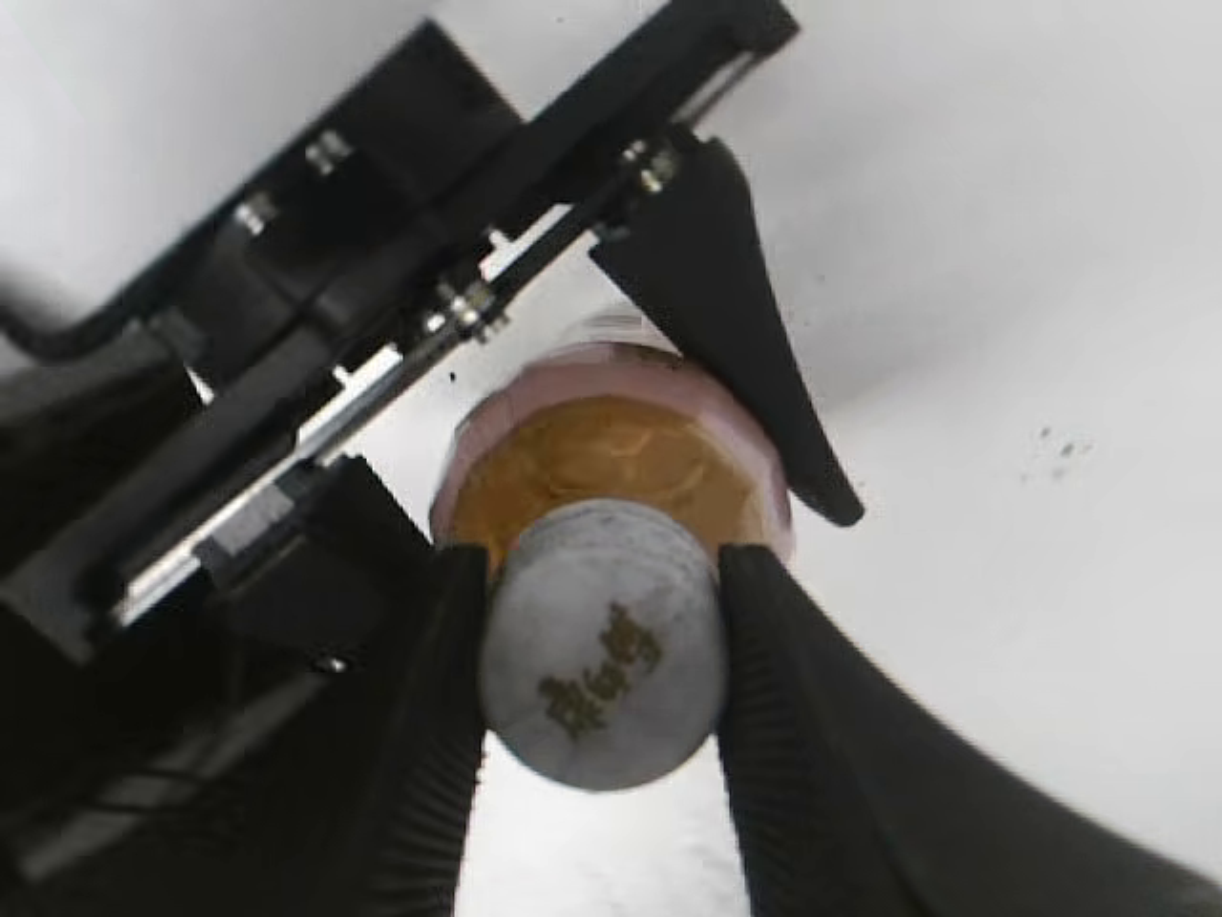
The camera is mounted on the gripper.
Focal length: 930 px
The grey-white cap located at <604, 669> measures 2.7 cm across.
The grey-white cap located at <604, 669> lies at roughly 10.2 cm from the camera.
